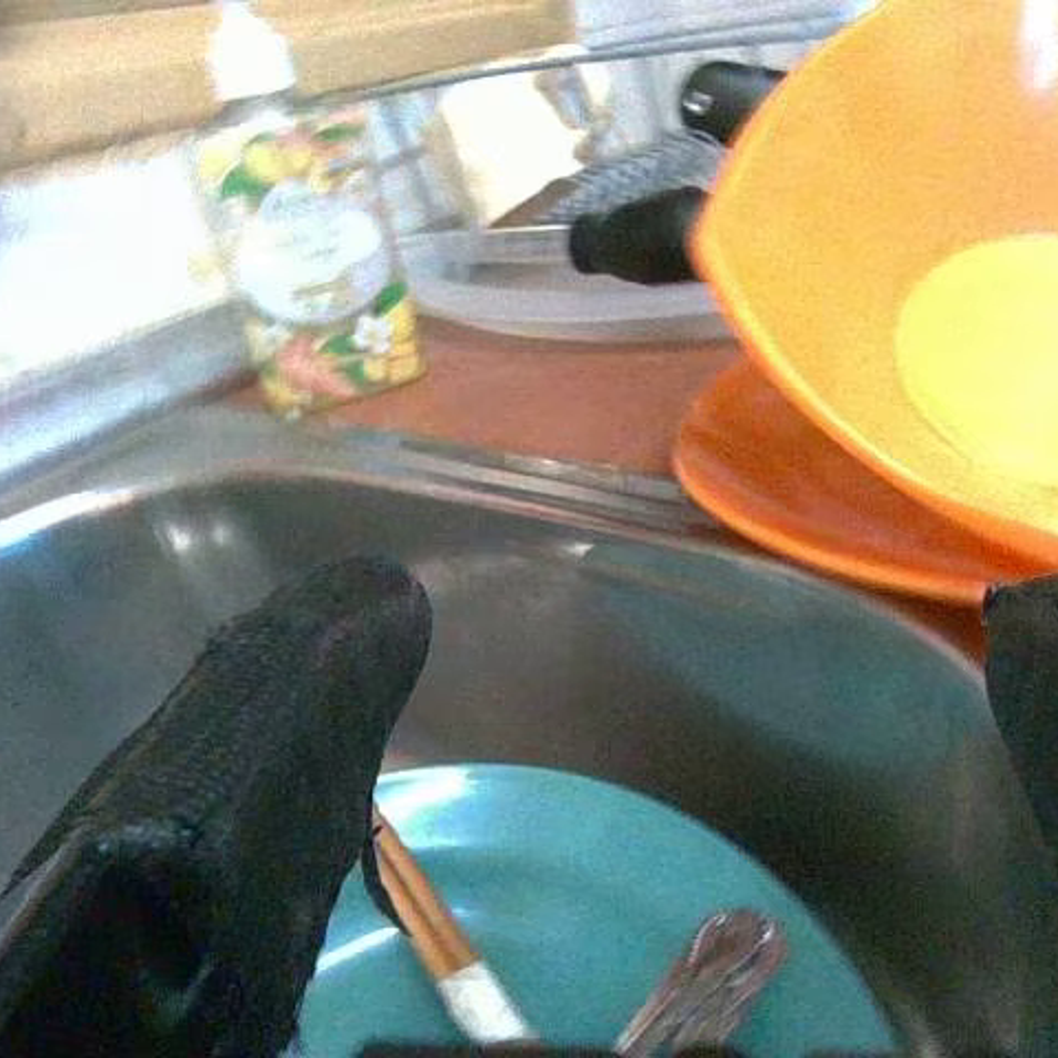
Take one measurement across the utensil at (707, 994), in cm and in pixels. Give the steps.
Physical size ~ 2.3 cm
Edges: (670, 967), (739, 1018)
Apparent size = sqrt((739 - 670)**2 + (1018 - 967)**2) = 86 px
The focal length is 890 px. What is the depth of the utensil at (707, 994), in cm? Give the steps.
Distance = focal length * physical size / apparent size = 890 * 2.3 / 86 = 23.8 cm
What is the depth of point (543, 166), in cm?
48.7
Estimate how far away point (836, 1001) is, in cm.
22.9
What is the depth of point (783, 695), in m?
0.26
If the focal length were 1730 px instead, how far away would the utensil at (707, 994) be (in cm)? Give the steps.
Distance = focal length * physical size / apparent size = 1730 * 2.3 / 86 = 46.3 cm
